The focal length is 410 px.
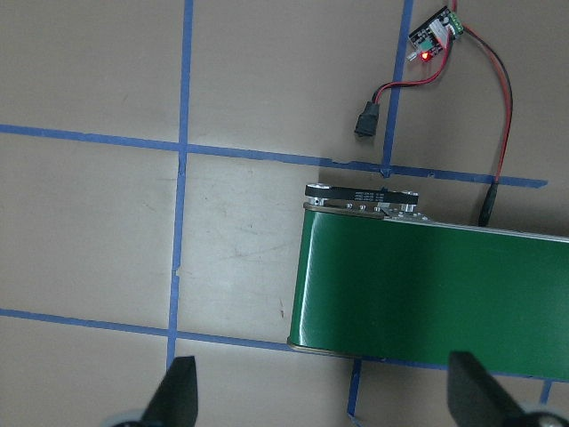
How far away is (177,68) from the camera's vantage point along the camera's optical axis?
47.1 cm

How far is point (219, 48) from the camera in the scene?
1.525 ft

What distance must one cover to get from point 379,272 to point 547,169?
0.24m

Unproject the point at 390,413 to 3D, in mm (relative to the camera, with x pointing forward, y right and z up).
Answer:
(535, 135, -257)

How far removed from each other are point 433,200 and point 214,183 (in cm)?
25.9

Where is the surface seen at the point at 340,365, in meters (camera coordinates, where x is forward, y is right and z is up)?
(0.527, 0.069, -0.192)

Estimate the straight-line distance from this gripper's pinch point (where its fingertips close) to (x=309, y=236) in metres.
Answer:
0.27

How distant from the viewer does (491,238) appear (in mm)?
416

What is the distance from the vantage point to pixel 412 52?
454mm

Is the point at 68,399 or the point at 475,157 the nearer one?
the point at 475,157

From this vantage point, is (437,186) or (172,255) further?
(172,255)

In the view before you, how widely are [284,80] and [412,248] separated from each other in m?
0.23

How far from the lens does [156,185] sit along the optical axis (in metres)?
0.50

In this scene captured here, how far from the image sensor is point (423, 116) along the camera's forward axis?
0.47 metres

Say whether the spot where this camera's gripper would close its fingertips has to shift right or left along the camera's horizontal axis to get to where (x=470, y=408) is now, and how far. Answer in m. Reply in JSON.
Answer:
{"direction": "right", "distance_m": 0.044}

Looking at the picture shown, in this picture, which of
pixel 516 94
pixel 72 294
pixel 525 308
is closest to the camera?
pixel 525 308

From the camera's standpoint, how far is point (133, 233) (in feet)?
1.67

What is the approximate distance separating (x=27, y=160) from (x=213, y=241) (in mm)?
247

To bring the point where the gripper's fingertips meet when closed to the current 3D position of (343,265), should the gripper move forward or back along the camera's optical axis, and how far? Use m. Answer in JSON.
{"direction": "forward", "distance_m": 0.266}

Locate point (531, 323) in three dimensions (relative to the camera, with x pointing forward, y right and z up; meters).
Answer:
(0.428, 0.254, -0.113)

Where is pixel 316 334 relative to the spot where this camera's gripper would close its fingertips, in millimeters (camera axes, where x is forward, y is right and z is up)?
(277, 19, -69)

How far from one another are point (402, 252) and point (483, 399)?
0.31 m

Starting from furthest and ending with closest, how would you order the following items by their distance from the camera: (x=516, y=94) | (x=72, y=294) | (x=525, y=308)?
(x=72, y=294)
(x=516, y=94)
(x=525, y=308)

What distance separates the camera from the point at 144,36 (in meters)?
0.47

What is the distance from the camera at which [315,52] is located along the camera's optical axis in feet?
1.51

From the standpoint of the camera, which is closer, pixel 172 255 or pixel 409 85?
pixel 409 85

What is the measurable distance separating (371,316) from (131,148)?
336 millimetres
